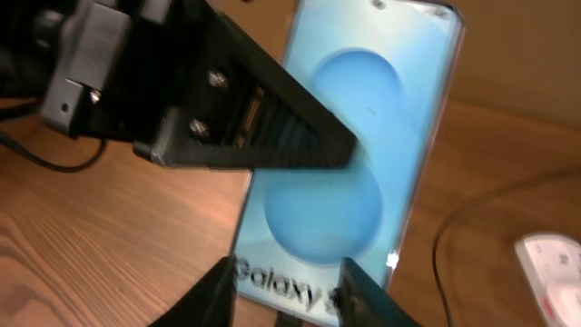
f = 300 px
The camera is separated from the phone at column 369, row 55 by 11.9 centimeters.
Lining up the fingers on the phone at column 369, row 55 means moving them 3.3 centimeters to the right and 6.1 centimeters up.
